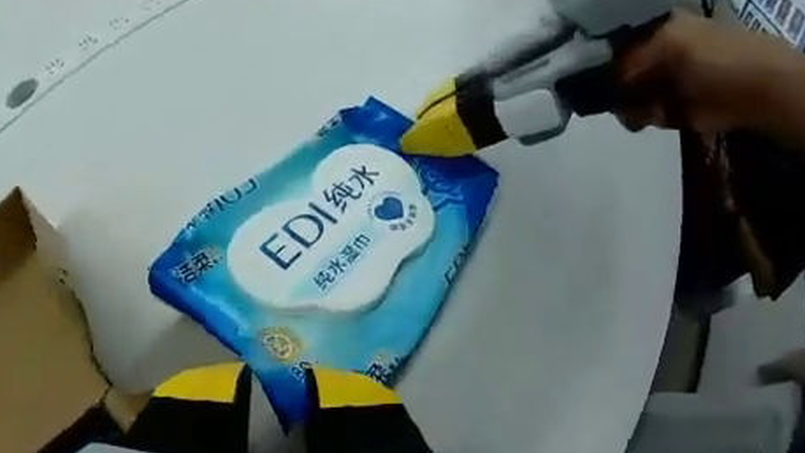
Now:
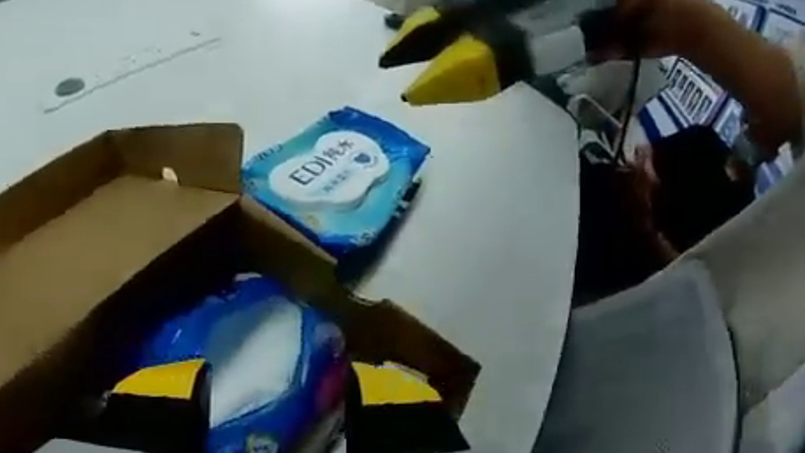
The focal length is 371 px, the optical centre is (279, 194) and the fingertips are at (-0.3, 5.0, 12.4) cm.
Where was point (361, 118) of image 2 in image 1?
[391, 121]
